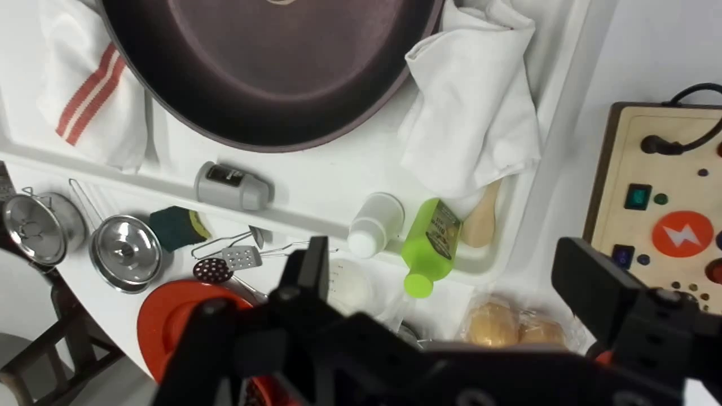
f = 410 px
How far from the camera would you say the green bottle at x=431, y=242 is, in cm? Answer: 34.5 cm
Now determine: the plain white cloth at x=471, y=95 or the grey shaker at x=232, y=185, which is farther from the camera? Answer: the grey shaker
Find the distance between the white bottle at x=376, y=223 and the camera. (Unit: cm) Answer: 37.8 cm
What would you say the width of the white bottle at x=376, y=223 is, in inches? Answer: 1.7 in
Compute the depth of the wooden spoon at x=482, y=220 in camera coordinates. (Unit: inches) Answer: 15.4 in
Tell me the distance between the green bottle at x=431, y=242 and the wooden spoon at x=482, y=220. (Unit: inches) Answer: 3.0 in
